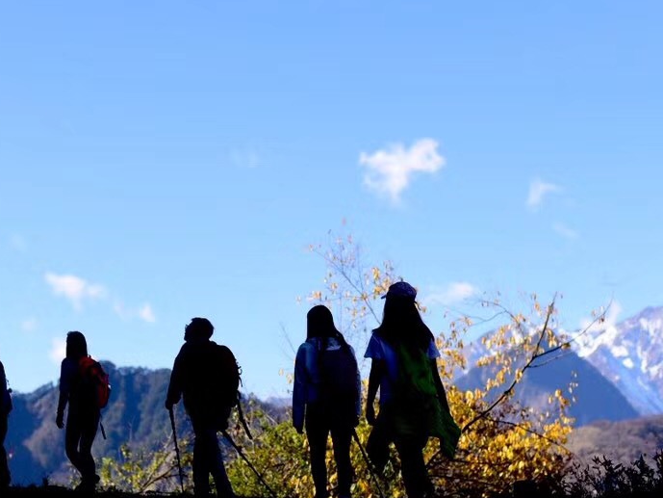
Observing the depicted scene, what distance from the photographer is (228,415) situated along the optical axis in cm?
1513

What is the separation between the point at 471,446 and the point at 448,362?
717 centimetres

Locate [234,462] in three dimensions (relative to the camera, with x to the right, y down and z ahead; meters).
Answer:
(-2.91, 6.39, 37.76)

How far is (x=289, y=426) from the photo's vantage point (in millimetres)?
39955

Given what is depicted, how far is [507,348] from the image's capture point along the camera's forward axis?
120ft

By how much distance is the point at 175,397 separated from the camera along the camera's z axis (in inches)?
576

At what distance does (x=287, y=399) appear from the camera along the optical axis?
50134 mm

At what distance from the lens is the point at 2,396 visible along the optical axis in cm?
1773

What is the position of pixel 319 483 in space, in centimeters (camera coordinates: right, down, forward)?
(-13, 261, 1410)

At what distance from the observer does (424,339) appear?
12374 millimetres

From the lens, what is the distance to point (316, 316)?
43.5ft

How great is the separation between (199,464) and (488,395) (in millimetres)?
27578

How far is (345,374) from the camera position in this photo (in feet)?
43.2

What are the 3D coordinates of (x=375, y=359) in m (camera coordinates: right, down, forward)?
(0.42, 1.06, 12.09)
